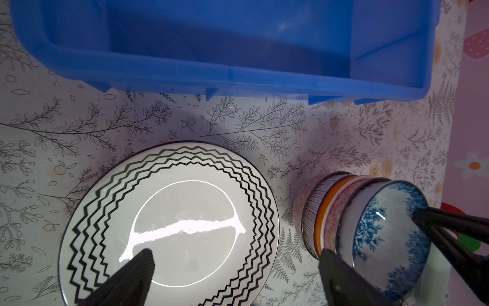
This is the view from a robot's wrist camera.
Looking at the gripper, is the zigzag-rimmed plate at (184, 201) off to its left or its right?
left
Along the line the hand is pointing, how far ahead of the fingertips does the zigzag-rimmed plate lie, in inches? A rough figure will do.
approx. 4 inches
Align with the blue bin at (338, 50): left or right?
right
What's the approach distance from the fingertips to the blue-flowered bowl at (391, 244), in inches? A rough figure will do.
approx. 3 inches
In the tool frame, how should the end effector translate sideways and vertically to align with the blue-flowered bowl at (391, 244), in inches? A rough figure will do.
right: 7 inches, down: 4 inches
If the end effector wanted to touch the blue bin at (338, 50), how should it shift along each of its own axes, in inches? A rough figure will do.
right: 6 inches, up: 4 inches, forward: 10 inches
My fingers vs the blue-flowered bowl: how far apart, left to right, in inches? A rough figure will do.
right: 7 inches
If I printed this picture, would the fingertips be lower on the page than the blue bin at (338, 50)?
yes
